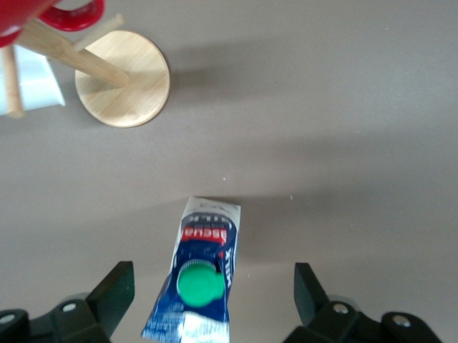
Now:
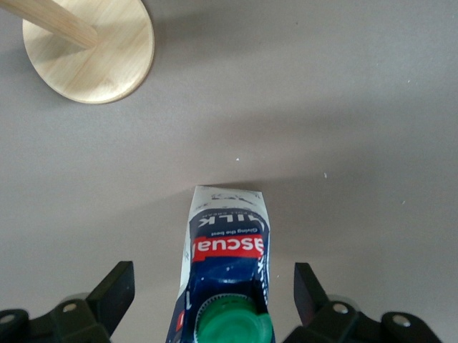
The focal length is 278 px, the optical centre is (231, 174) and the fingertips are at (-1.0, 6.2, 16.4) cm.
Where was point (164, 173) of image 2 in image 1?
[167, 184]
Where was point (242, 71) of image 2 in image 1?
[233, 113]
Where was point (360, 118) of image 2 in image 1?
[319, 155]
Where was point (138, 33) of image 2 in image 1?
[159, 79]
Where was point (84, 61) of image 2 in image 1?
[116, 96]
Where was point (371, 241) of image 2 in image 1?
[323, 253]
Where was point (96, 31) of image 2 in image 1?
[128, 76]
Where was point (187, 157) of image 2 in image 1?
[185, 173]
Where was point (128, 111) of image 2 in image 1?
[144, 134]
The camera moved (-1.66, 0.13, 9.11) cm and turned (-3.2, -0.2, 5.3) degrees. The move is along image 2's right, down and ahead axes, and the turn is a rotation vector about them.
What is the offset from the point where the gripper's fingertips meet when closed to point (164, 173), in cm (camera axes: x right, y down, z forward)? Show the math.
In image 1: (167, 184)
Lens distortion: small
Without the rotation = (167, 184) rotated by (3.2, 0.2, -5.3) degrees = (169, 174)
Disparity in x = 169 - 164 = 5 px, too small to triangulate
Depth by eye: about 30.8 cm
Right of the camera = (x - centre x) * depth / focal length = (164 - 231) * 30.8 / 278 = -7.4 cm
Down from the camera = (y - centre y) * depth / focal length = (173 - 174) * 30.8 / 278 = -0.1 cm
Offset = (right, down, depth) - fingertips = (-7.4, -0.1, 30.8) - (-1.0, 6.2, 16.4) = (-6.4, -6.3, 14.4) cm
Is that point where the fingertips would close? no
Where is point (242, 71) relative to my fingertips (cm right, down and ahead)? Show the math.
In image 1: (233, 113)
Lens distortion: small
Without the rotation = (233, 113) rotated by (3.2, 0.2, -5.3) degrees = (228, 97)
Disparity in y = 97 - 71 = 26 px
Pixels from centre = 97 - 174 = -77 px
Depth = (focal length * move down - pixels from centre * move ahead) / disparity = (278 * 0.13 - (-77) * 9.11) / 26 = (36.14 - (-701.47)) / 26 = 737.61 / 26 = 28.4 cm
Right of the camera = (x - centre x) * depth / focal length = (242 - 231) * 28.4 / 278 = 1.1 cm
Down from the camera = (y - centre y) * depth / focal length = (71 - 174) * 28.4 / 278 = -10.5 cm
Offset = (right, down, depth) - fingertips = (1.1, -10.5, 28.4) - (-1.0, 6.2, 16.4) = (2.1, -16.7, 12.0) cm
Is that point where the fingertips would close? no
